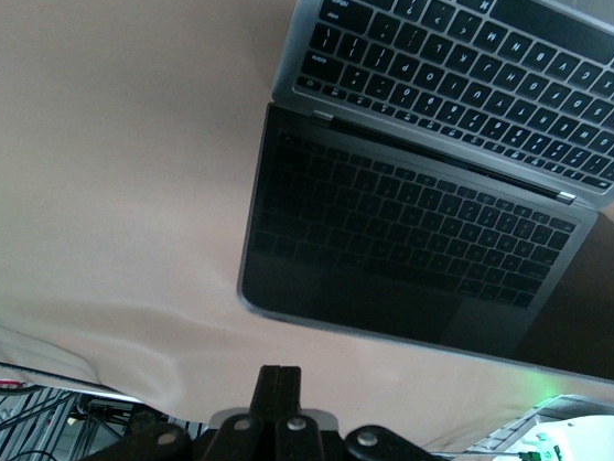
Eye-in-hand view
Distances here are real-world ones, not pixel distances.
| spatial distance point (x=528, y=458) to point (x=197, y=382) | 520 millimetres. |
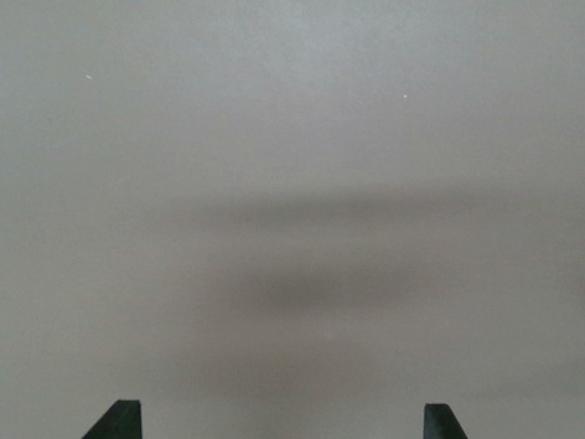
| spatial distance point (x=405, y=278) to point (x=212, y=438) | 315 millimetres. |
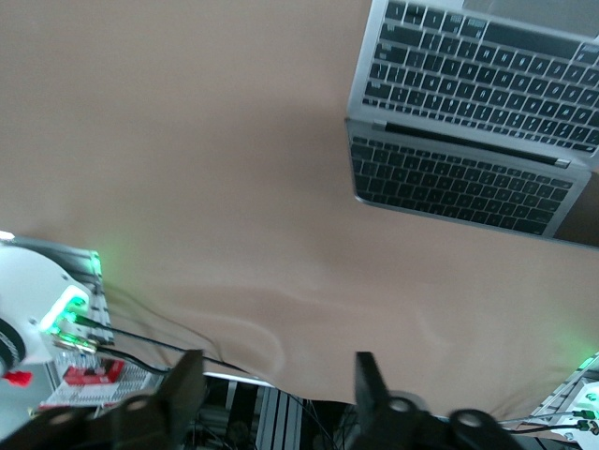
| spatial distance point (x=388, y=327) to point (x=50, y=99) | 562 millimetres. |
